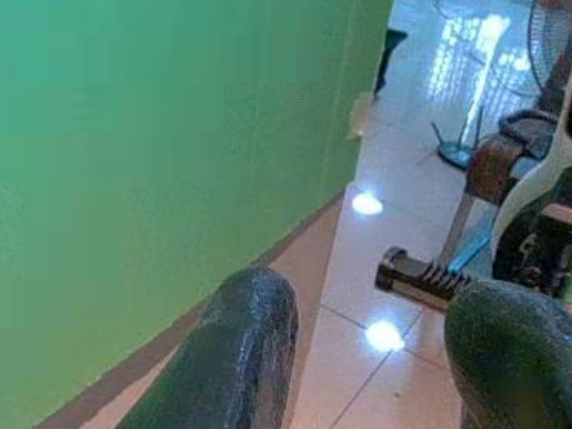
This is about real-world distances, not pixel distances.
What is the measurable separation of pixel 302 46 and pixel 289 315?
38.0 cm

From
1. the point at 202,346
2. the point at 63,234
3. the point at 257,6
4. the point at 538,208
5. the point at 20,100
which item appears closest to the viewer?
the point at 202,346

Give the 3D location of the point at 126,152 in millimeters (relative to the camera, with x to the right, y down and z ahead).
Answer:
(-83, -31, 334)

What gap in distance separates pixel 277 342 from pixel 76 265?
26.8cm

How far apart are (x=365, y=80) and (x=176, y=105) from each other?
259 mm

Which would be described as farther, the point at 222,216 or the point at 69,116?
the point at 222,216

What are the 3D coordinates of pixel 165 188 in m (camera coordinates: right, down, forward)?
(-0.071, -0.014, 0.376)

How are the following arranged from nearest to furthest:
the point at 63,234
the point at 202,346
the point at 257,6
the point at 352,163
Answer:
the point at 202,346, the point at 63,234, the point at 257,6, the point at 352,163

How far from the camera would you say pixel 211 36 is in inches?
14.15

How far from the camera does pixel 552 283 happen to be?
0.518 feet

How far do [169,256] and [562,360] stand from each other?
353 millimetres

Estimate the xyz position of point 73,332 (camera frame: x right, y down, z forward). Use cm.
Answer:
(-11.8, 6.7, 35.1)

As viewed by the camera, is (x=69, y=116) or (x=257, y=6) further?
(x=257, y=6)

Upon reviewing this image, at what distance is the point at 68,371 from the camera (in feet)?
1.19

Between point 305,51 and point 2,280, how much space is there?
263 millimetres

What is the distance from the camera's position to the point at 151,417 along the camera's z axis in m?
0.07

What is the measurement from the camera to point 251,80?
1.354 ft

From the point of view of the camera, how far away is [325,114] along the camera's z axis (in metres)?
0.53

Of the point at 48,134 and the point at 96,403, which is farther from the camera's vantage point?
the point at 96,403

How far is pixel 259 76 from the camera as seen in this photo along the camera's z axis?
1.369 ft

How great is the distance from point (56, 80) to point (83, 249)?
0.09 metres

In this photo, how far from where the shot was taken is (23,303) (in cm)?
30.9

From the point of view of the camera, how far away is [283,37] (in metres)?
0.43
